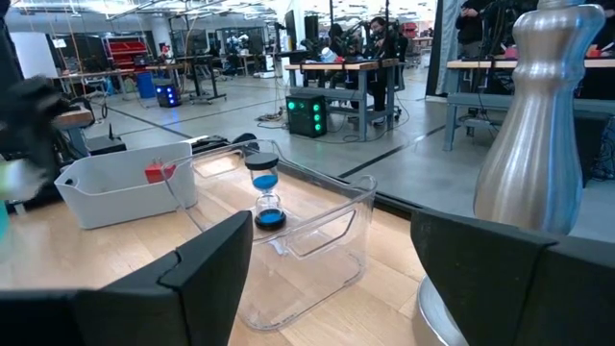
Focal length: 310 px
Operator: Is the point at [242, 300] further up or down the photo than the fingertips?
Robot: down
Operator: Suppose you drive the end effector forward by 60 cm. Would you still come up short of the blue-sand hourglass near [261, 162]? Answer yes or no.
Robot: no
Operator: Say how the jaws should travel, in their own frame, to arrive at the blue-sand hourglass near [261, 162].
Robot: 6.9 cm left, then 7.6 cm down, then 28.7 cm forward
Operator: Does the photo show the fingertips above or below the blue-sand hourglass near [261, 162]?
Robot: below
